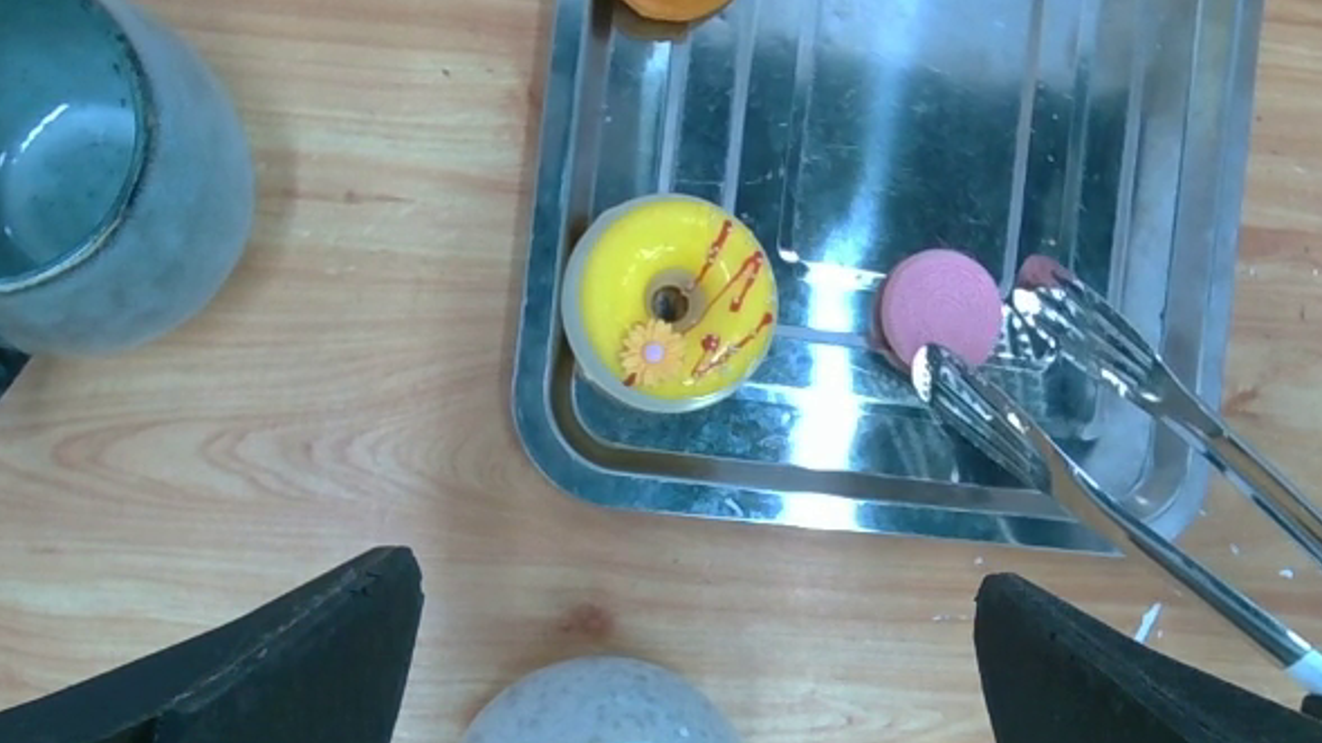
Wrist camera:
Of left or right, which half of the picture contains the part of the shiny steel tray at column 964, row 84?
right
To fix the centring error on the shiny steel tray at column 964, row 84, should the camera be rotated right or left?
right
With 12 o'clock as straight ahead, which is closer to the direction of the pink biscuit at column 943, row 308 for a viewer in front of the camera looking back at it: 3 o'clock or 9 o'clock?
9 o'clock
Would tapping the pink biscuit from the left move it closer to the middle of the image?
no
